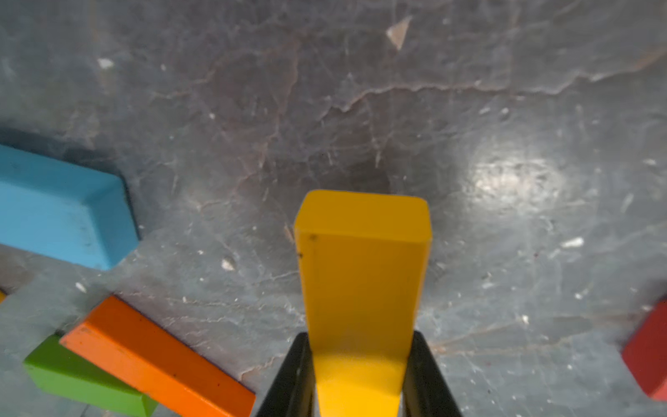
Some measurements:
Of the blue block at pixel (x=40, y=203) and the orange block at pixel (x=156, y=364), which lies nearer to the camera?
The blue block

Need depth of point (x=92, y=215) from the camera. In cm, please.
8.9 cm

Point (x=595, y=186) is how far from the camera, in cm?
6.7 cm

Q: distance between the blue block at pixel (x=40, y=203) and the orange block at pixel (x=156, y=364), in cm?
8.2 cm

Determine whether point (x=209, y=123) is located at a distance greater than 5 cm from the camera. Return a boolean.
True

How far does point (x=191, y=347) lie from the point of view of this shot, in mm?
148 mm

